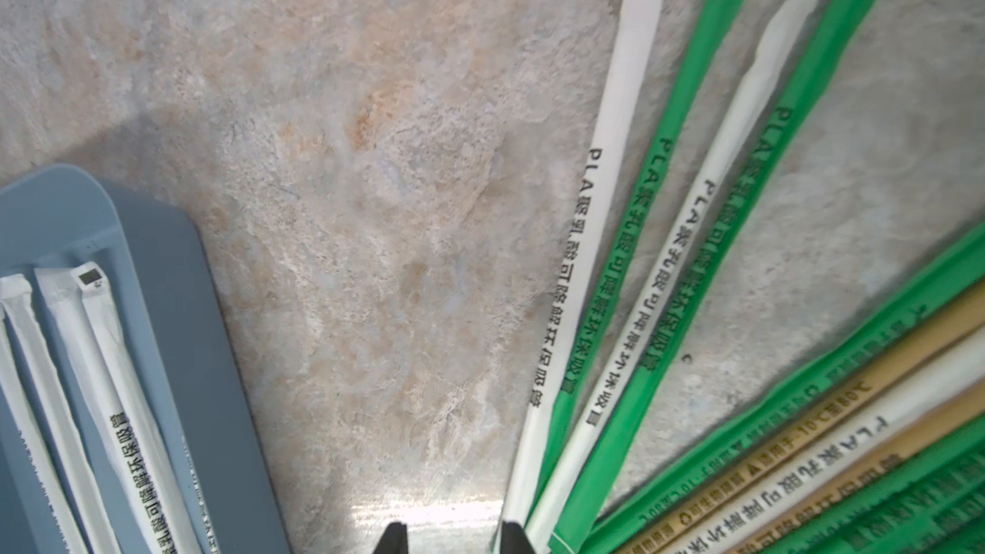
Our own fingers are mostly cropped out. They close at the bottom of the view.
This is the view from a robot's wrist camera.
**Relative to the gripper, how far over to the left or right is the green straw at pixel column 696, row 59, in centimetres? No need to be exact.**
right: 8 cm

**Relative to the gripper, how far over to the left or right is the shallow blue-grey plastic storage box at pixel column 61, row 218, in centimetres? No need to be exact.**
left: 18 cm

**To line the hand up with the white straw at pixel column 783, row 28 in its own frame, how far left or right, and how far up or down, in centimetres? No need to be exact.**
right: 10 cm; up: 11 cm

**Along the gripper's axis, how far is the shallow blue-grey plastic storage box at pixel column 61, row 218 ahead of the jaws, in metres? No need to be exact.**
0.11 m

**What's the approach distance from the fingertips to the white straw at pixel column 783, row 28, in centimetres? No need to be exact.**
9 cm

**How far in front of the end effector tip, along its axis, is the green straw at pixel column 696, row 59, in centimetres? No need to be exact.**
9 cm

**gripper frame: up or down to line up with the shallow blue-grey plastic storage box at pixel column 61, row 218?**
up

